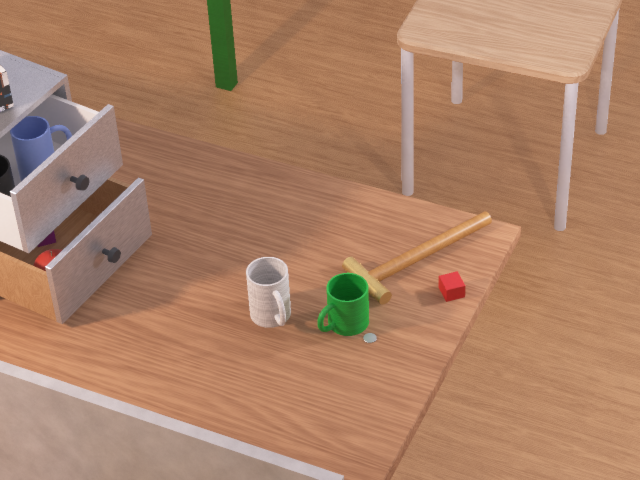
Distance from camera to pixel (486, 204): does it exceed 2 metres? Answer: yes
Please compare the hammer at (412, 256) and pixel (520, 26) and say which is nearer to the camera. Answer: the hammer at (412, 256)
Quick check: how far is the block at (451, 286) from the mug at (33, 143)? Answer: about 0.75 metres
